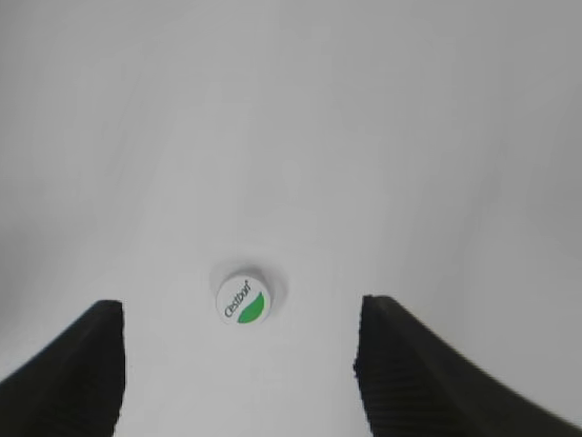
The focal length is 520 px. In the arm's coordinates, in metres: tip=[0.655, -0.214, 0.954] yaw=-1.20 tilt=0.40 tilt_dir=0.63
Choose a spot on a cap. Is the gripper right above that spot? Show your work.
Cap: pixel (243, 298)
Going straight down, the gripper lands at: (270, 257)
Offset right in the image: about -0.016 m
Offset up in the image: about -0.024 m
Image right, in the arm's axes = (cos(yaw), sin(yaw)) = (cos(-1.20), sin(-1.20)) = (0.362, -0.932)
Image up, in the arm's axes = (-sin(yaw), cos(yaw)) = (0.932, 0.362)
Move = offset right * image right + offset up * image up = -0.016 * (0.362, -0.932) + (-0.024) * (0.932, 0.362) = (-0.028, 0.006) m
New position = tip + move = (0.655, -0.214) + (-0.028, 0.006) = (0.627, -0.208) m
Distance to move = sqrt((-0.028)^2 + 0.006^2) = 0.029 m
Lined up (within 0.02 m)? 0.029 >= 0.02, so no
